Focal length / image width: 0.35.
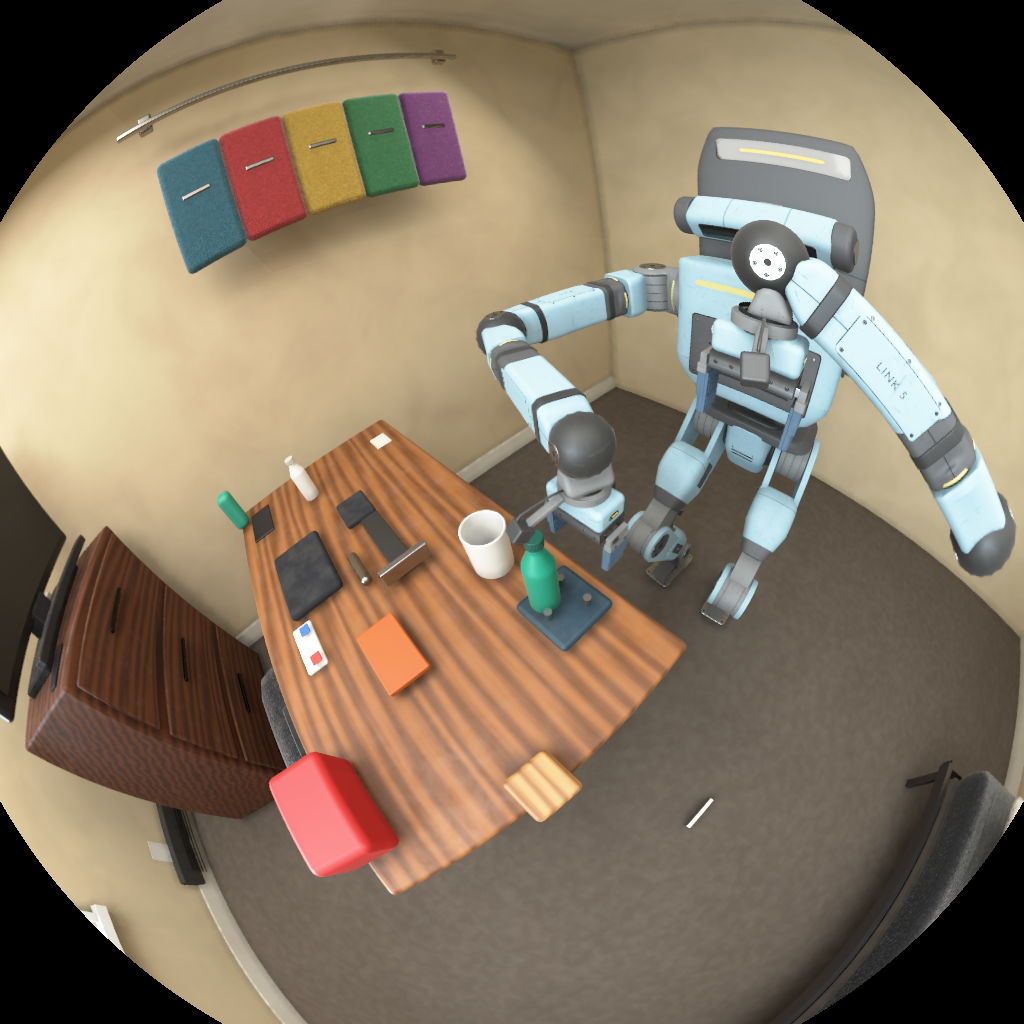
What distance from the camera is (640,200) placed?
1.461 metres

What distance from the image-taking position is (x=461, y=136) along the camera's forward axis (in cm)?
97.5

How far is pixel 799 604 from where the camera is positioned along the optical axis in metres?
1.215

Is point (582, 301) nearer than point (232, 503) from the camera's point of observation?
Yes

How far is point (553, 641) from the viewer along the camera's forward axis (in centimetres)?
61.7

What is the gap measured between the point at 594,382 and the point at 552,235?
117.2cm

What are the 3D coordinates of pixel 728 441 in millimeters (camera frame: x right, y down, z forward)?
(634, -207, 892)

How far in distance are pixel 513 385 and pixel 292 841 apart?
1871mm

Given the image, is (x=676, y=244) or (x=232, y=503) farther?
(x=676, y=244)

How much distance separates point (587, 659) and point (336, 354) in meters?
1.461

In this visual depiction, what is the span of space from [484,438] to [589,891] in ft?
7.432

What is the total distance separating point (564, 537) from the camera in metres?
1.746

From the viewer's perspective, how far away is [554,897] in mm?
673

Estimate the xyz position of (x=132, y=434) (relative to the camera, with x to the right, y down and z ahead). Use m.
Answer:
(-1.478, -0.302, 0.782)

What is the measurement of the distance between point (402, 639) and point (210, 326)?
1328 millimetres

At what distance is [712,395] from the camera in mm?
349

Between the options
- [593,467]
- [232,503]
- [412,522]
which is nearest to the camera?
[593,467]

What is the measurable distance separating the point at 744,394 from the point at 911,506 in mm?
1931

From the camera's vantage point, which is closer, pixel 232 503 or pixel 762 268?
pixel 762 268

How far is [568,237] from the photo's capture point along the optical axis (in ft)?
5.511

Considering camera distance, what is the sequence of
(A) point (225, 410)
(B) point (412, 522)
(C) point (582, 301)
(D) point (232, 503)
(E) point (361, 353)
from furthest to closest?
(E) point (361, 353) > (A) point (225, 410) > (D) point (232, 503) > (B) point (412, 522) > (C) point (582, 301)

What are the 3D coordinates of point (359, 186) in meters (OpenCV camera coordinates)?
(-0.522, -1.114, 0.766)

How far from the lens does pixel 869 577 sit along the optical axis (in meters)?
1.160
